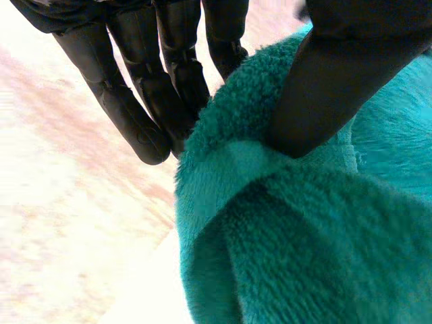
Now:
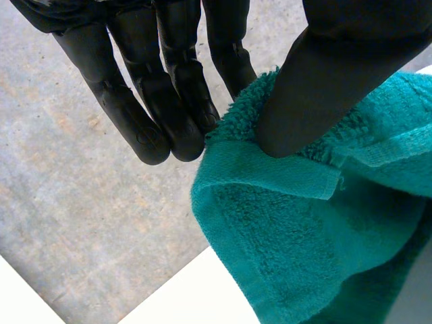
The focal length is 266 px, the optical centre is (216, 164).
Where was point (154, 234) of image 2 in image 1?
[43, 312]
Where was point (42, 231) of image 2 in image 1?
out of view
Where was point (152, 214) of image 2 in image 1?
[36, 289]
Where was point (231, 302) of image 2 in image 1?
out of view
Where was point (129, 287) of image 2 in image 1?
out of view
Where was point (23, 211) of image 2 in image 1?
out of view
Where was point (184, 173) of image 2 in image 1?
[69, 230]
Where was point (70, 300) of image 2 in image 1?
out of view
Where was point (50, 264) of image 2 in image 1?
out of view
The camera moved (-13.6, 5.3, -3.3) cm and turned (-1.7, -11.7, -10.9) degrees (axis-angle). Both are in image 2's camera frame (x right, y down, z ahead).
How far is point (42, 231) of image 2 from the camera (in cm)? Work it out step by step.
Same point in image 1: out of view, so can't triangulate
Depth: about 58.0 cm
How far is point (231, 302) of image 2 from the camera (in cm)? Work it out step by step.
Same point in image 1: out of view, so can't triangulate
Depth: about 44.2 cm
